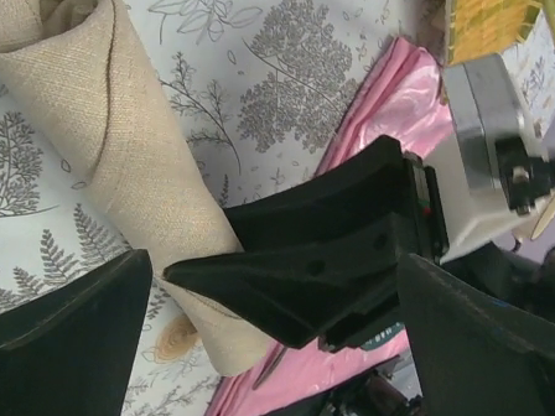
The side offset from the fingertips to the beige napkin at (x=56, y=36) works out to 6.7 cm to the left.
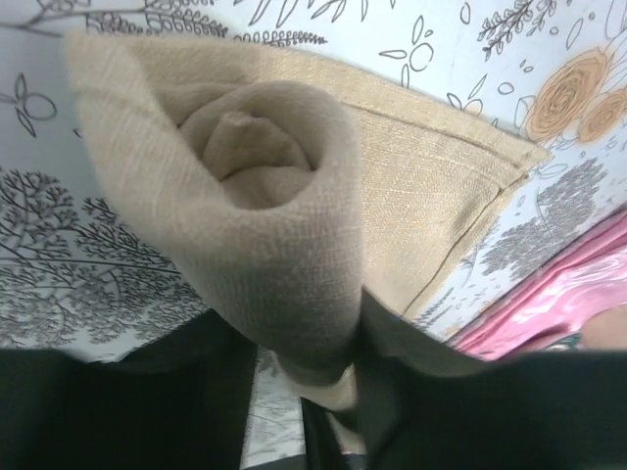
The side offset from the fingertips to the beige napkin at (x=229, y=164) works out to 1.7 cm to the left.
